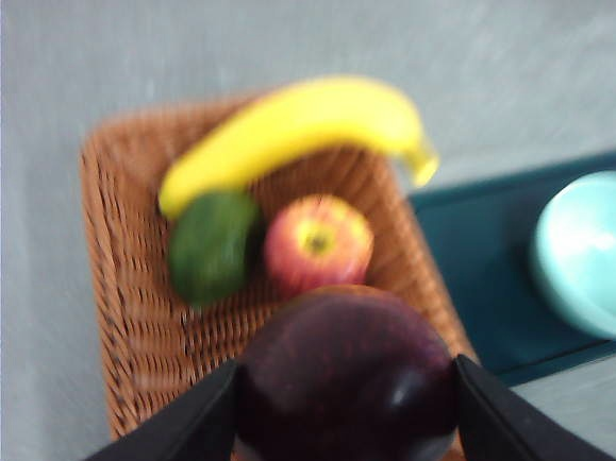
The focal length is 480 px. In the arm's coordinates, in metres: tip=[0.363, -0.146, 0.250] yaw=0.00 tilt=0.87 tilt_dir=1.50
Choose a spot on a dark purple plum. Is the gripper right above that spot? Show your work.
Dark purple plum: pixel (346, 398)
Going straight down, the gripper lands at: (352, 371)
Gap right in the image ≈ -0.003 m
Gap up in the image ≈ -0.012 m
Image right, in the arm's axes = (cos(yaw), sin(yaw)) = (cos(0.00), sin(0.00)) = (1.000, 0.000)
Image up, in the arm's axes = (-sin(yaw), cos(yaw)) = (0.000, 1.000)
Move = gap right · image right + gap up · image up = -0.003 · (1.000, 0.000) + (-0.012) · (0.000, 1.000) = (-0.003, -0.012) m
New position = tip + move = (0.363, -0.146) + (-0.003, -0.012) = (0.360, -0.158) m
Length of the move = √((-0.003)² + (-0.012)²) = 0.012 m
Lined up (within 0.02 m)? 0.012 < 0.02, so yes
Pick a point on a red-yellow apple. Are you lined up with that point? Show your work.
Red-yellow apple: pixel (317, 241)
Going straight down, the gripper lands at: (352, 371)
Gap right in the image ≈ -0.010 m
Gap up in the image ≈ 0.117 m
Image right, in the arm's axes = (cos(yaw), sin(yaw)) = (cos(0.00), sin(0.00)) = (1.000, 0.000)
Image up, in the arm's axes = (-sin(yaw), cos(yaw)) = (0.000, 1.000)
Move = gap right · image right + gap up · image up = -0.010 · (1.000, 0.000) + 0.117 · (0.000, 1.000) = (-0.010, 0.117) m
New position = tip + move = (0.363, -0.146) + (-0.010, 0.117) = (0.353, -0.029) m
Length of the move = √((-0.010)² + 0.117²) = 0.117 m
Lined up (within 0.02 m)? 0.117 ≥ 0.02, so no
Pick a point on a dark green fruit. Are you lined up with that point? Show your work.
Dark green fruit: pixel (213, 243)
Going straight down, the gripper lands at: (352, 371)
Gap right in the image ≈ -0.074 m
Gap up in the image ≈ 0.119 m
Image right, in the arm's axes = (cos(yaw), sin(yaw)) = (cos(0.00), sin(0.00)) = (1.000, 0.000)
Image up, in the arm's axes = (-sin(yaw), cos(yaw)) = (0.000, 1.000)
Move = gap right · image right + gap up · image up = -0.074 · (1.000, 0.000) + 0.119 · (0.000, 1.000) = (-0.074, 0.119) m
New position = tip + move = (0.363, -0.146) + (-0.074, 0.119) = (0.289, -0.027) m
Length of the move = √((-0.074)² + 0.119²) = 0.140 m
Lined up (within 0.02 m)? 0.140 ≥ 0.02, so no
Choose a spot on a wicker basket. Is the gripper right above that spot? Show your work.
Wicker basket: pixel (122, 288)
Going straight down, the gripper lands at: (352, 371)
Gap right in the image ≈ -0.125 m
Gap up in the image ≈ 0.090 m
Image right, in the arm's axes = (cos(yaw), sin(yaw)) = (cos(0.00), sin(0.00)) = (1.000, 0.000)
Image up, in the arm's axes = (-sin(yaw), cos(yaw)) = (0.000, 1.000)
Move = gap right · image right + gap up · image up = -0.125 · (1.000, 0.000) + 0.090 · (0.000, 1.000) = (-0.125, 0.090) m
New position = tip + move = (0.363, -0.146) + (-0.125, 0.090) = (0.238, -0.056) m
Length of the move = √((-0.125)² + 0.090²) = 0.154 m
Lined up (within 0.02 m)? 0.154 ≥ 0.02, so no
